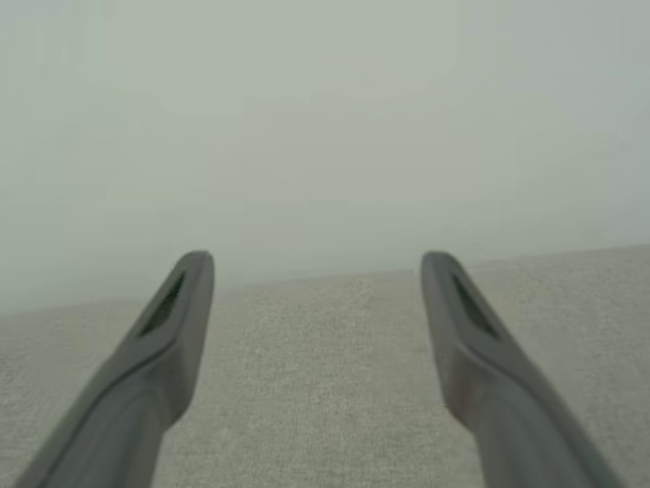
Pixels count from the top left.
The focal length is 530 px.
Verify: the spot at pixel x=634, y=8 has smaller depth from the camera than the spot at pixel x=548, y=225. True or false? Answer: True.
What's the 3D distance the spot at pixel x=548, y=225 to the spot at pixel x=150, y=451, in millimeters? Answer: 575 mm.
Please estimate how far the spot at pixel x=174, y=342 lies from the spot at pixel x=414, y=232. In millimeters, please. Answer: 534 mm.
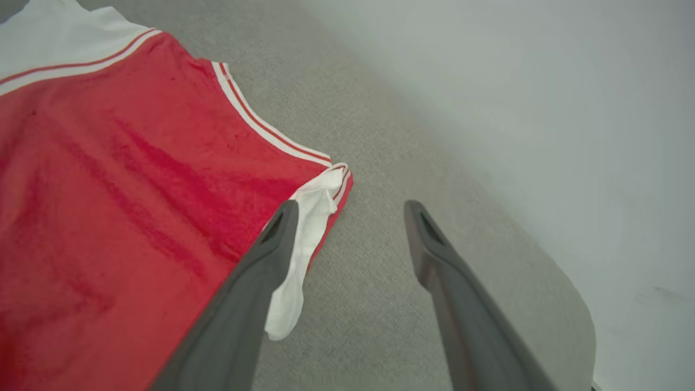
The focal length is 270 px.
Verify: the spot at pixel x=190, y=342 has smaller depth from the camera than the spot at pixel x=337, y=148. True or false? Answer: True.
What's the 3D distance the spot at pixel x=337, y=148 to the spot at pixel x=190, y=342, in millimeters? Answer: 260 mm.
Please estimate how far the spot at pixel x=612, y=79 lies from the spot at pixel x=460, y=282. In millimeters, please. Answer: 441 mm.
